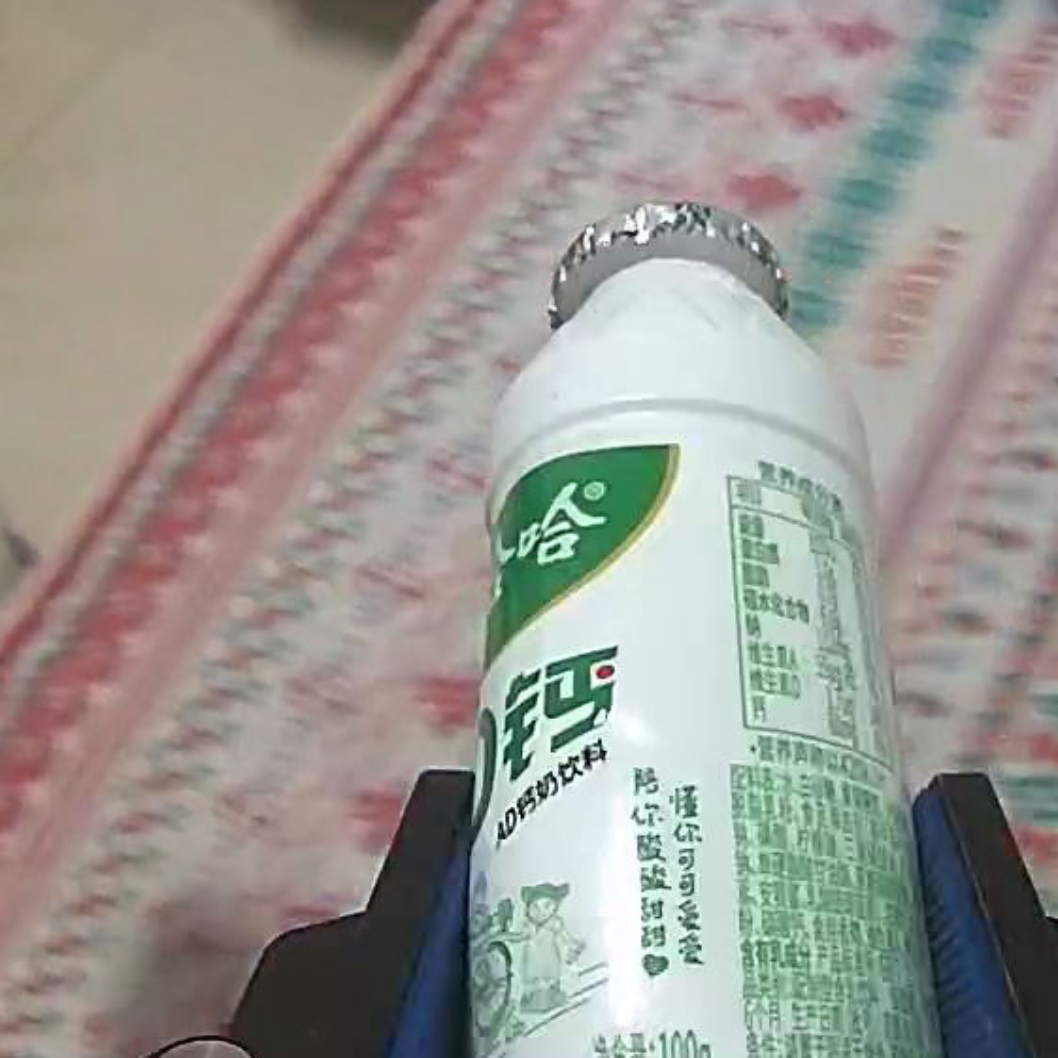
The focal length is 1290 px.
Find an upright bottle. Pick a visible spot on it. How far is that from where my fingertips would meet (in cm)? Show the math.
Where the fingertips would meet: pixel (715, 780), depth ≈ 12.9 cm
Upright bottle: pixel (704, 791), depth ≈ 9.6 cm
Ahead = object depth − fingertip depth = 9.6 − 12.9 = -3.3 cm
Right of the fingertips ≈ -0.1 cm
Down from the fingertips ≈ -0.9 cm
Distance = √(ahead² + right² + down²) = √((-3.3)² + (-0.1)² + (-0.9)²) = 3.4 cm
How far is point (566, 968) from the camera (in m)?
0.09
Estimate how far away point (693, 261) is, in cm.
14.3
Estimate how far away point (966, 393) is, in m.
0.25
